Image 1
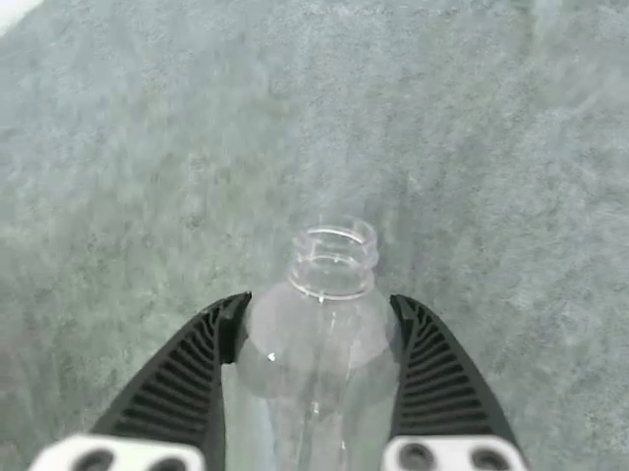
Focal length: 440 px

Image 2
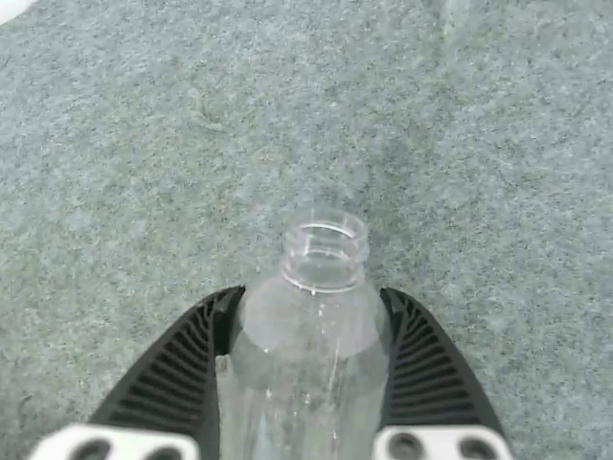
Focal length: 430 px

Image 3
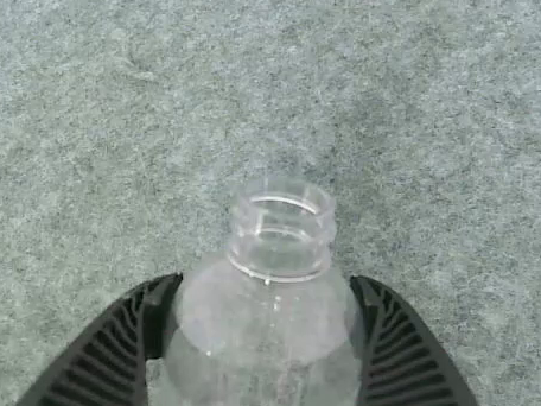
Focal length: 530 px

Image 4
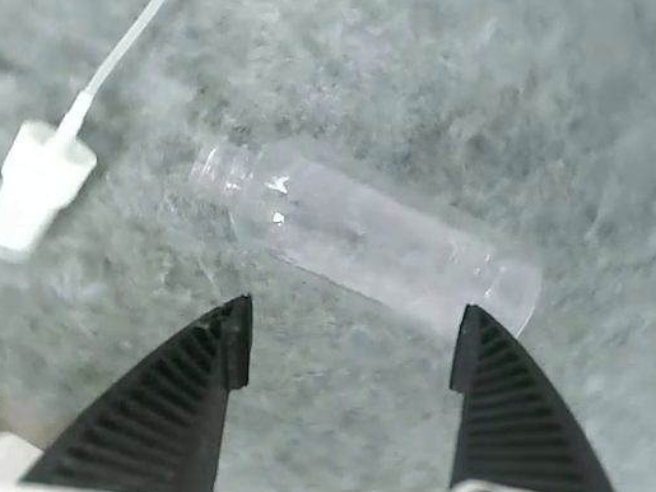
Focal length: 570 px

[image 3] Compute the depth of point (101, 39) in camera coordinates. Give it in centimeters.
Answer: Somewhere near 27.7 cm.
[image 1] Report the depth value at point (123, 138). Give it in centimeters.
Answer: Point (123, 138) sits about 27.6 cm away.
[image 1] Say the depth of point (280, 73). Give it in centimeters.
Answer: Its depth is about 26.6 cm.
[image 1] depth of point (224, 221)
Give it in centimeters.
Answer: That's 24.3 cm.
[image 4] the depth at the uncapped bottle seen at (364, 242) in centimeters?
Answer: It's about 21.3 cm away.
